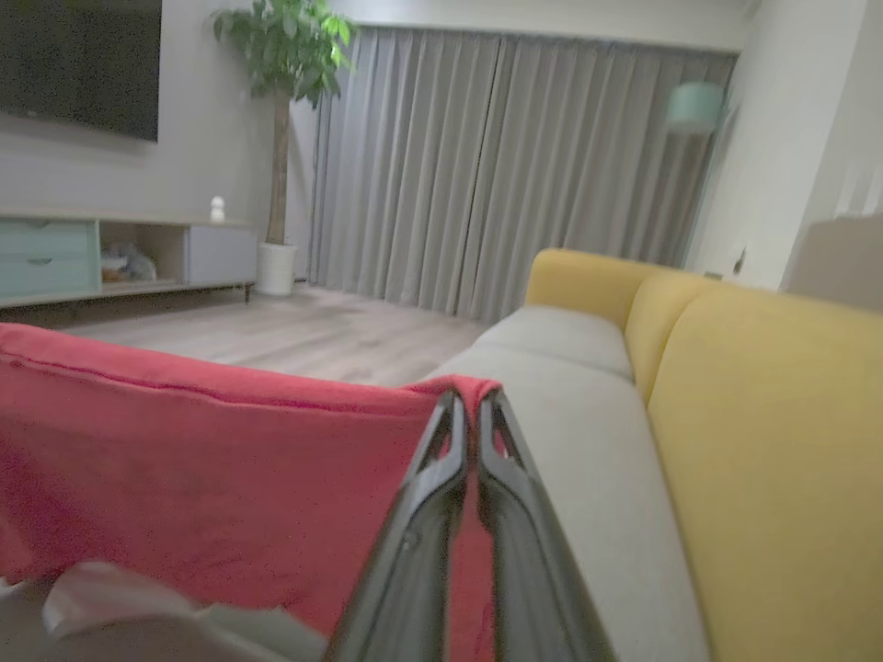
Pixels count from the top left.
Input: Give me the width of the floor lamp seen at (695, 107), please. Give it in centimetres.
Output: About 29.0 centimetres across.
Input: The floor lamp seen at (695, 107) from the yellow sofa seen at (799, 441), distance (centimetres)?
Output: They're about 269.1 centimetres apart.
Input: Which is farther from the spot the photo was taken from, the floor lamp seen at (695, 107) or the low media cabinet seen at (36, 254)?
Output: It's the floor lamp.
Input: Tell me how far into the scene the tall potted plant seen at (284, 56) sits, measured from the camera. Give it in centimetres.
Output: 272.1 centimetres or so.
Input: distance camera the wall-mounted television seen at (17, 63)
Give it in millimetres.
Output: Around 1688 millimetres.
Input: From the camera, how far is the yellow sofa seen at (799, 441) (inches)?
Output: Around 18.1 inches.
